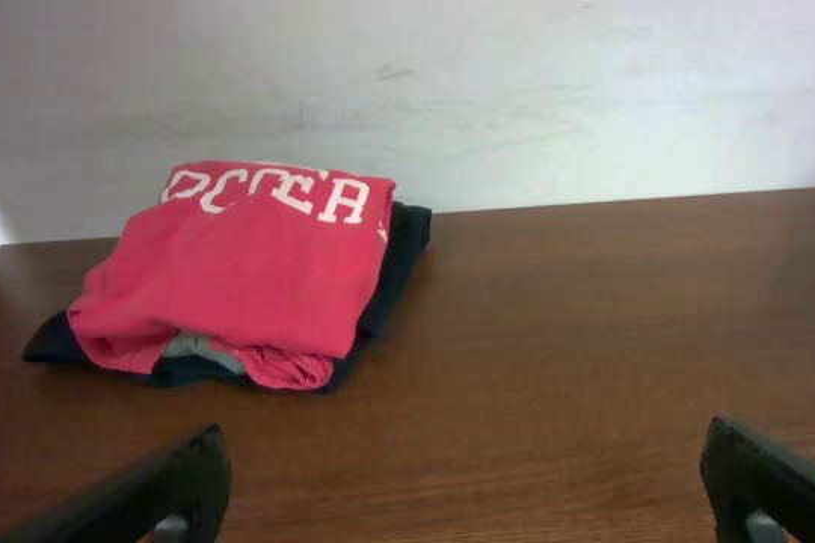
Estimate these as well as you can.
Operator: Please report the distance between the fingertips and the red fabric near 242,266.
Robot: approx. 297 millimeters
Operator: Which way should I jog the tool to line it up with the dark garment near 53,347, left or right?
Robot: left
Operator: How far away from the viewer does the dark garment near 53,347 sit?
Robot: approx. 387 millimeters
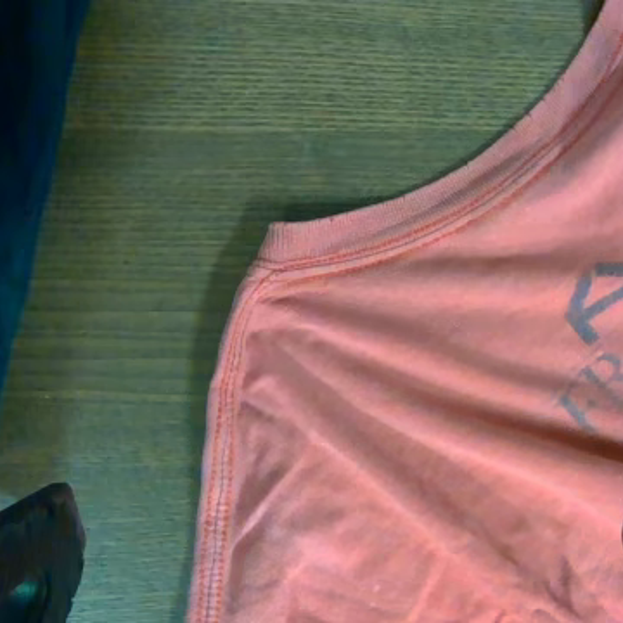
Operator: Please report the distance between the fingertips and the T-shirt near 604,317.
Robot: approx. 175 millimeters
